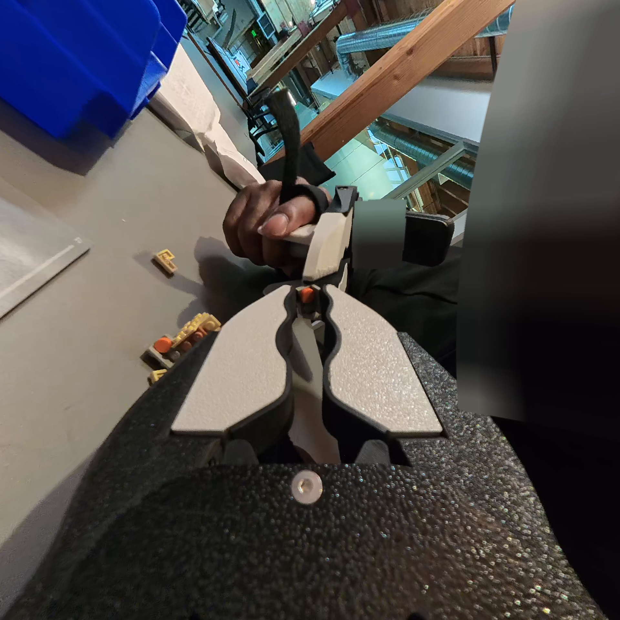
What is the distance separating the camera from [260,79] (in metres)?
4.85

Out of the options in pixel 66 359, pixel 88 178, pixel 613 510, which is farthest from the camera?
pixel 613 510

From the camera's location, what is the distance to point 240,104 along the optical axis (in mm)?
3391

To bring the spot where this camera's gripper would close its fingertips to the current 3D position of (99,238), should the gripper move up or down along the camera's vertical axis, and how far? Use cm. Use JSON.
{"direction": "up", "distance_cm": 3.2}

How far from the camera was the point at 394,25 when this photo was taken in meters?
3.19

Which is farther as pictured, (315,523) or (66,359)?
(66,359)

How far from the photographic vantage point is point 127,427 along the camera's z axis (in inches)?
2.48

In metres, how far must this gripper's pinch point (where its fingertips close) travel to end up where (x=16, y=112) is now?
0.21

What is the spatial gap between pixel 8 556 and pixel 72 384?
5.3 cm

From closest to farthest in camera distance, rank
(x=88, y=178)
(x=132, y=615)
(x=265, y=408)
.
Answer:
1. (x=132, y=615)
2. (x=265, y=408)
3. (x=88, y=178)

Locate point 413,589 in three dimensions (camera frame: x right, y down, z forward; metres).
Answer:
(0.015, 0.041, 0.038)

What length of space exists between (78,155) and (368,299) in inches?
14.83

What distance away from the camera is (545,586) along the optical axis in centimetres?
4.0

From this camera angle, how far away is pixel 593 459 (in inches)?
8.57

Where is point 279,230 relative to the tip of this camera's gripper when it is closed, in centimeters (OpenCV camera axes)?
(-1.8, -3.7, 1.2)

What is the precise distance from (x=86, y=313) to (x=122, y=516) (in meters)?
0.12

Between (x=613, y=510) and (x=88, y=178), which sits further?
(x=613, y=510)

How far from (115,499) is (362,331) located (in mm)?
77

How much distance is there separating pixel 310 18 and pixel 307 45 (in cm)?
116.9

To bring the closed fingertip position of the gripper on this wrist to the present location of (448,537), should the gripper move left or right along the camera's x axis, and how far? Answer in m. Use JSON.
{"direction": "right", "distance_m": 0.024}

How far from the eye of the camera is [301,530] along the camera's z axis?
44 millimetres

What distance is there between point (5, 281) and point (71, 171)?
4.12 inches

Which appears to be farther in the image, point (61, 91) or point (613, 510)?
point (613, 510)

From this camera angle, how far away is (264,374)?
7.8 cm

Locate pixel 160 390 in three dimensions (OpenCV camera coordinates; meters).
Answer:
(-0.041, 0.022, 0.072)

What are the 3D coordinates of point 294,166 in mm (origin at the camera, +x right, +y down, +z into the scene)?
(-10, -92, 166)

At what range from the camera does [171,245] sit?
0.21 meters
